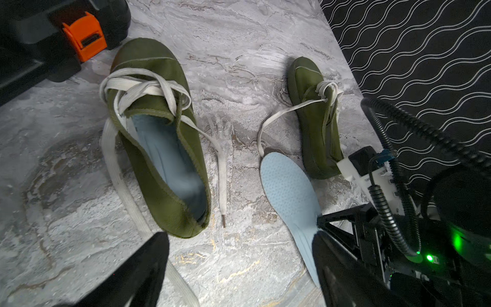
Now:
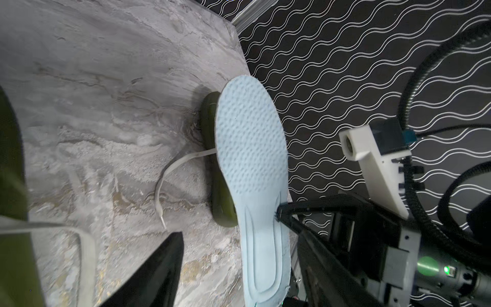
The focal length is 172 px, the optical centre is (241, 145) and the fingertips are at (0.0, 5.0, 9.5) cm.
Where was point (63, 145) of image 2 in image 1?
[203, 101]
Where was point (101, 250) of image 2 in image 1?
[228, 169]
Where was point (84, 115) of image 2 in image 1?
[212, 83]
